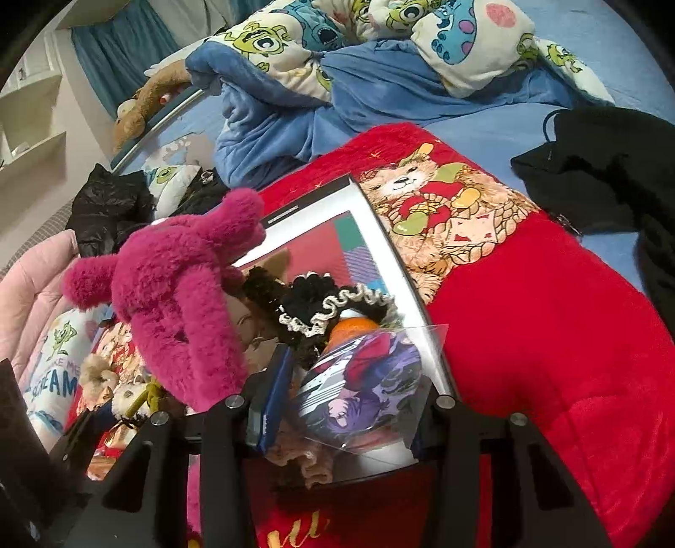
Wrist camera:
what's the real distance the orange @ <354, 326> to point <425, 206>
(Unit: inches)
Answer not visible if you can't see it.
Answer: Estimated: 7.1 inches.
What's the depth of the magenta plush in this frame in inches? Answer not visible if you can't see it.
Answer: Looks like 4.8 inches.
